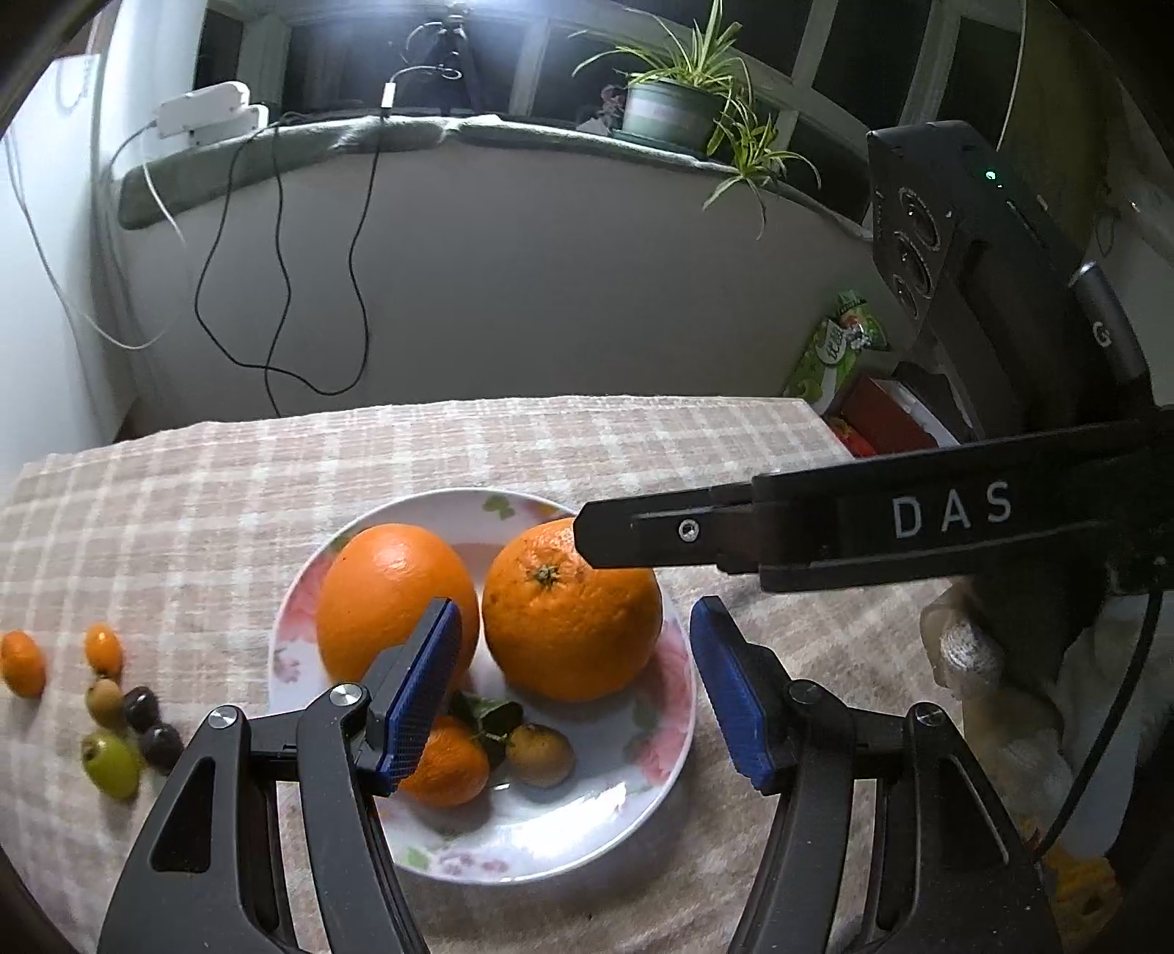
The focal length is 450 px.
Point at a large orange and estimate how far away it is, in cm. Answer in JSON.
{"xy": [572, 630], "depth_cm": 15.2}
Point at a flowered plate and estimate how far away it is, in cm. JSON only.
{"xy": [515, 833], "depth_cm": 13.0}
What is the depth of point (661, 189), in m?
0.50
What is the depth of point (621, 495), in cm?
29.4
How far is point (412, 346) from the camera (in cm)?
56.2
